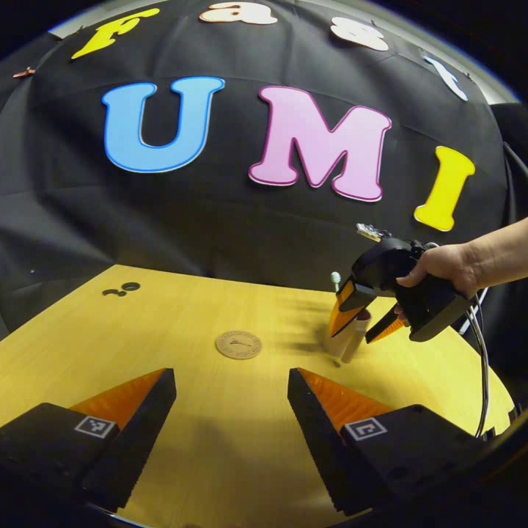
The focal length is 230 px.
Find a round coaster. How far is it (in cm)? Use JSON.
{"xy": [237, 343], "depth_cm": 43.3}
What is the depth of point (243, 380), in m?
0.340
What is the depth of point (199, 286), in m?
0.656
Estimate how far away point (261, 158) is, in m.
0.493
